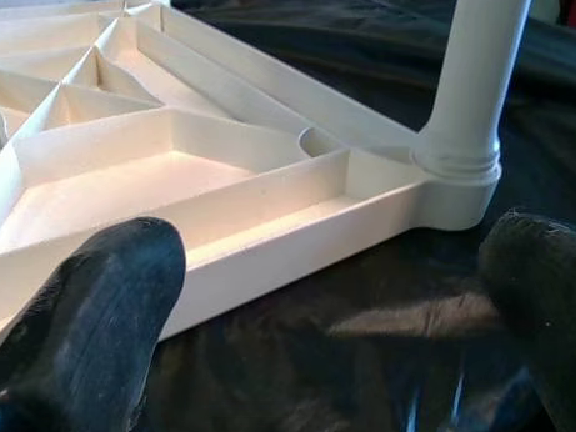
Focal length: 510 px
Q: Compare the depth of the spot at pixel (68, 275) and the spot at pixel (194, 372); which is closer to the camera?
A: the spot at pixel (68, 275)
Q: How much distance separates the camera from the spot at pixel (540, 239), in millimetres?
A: 84 mm
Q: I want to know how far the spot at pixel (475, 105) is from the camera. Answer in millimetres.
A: 278 mm
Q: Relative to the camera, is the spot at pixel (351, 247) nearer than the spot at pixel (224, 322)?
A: no
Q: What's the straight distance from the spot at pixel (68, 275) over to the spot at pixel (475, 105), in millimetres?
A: 257 mm
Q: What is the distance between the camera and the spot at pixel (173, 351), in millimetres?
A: 229 mm
